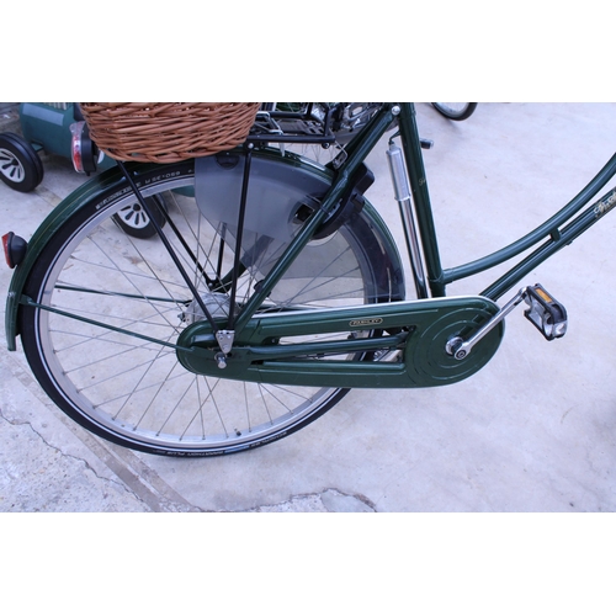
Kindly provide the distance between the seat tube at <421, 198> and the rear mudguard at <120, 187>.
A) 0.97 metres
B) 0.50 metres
B
